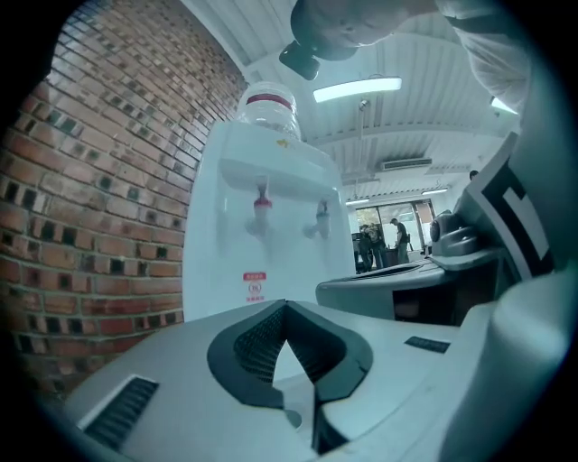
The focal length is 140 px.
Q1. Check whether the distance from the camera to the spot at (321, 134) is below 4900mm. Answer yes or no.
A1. yes

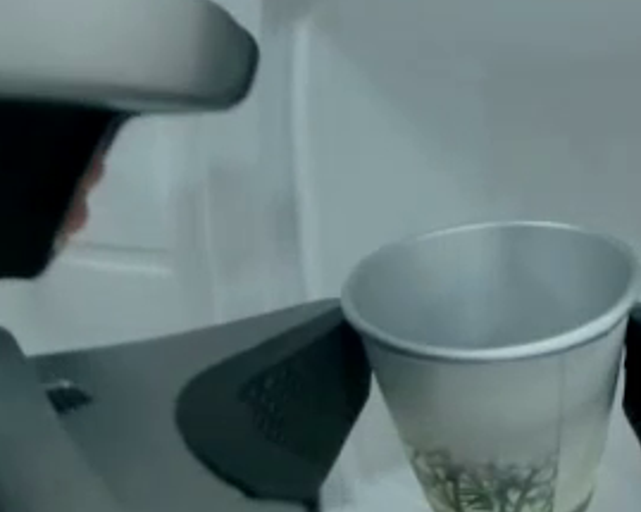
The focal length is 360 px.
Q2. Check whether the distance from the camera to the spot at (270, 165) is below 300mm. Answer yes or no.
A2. yes

